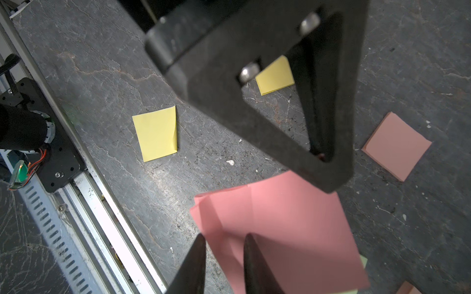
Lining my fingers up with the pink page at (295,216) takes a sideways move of 34 mm to the right.
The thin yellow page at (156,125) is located 242 mm from the end effector's fingertips.
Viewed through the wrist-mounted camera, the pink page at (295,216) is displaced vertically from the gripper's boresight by 21 mm up.
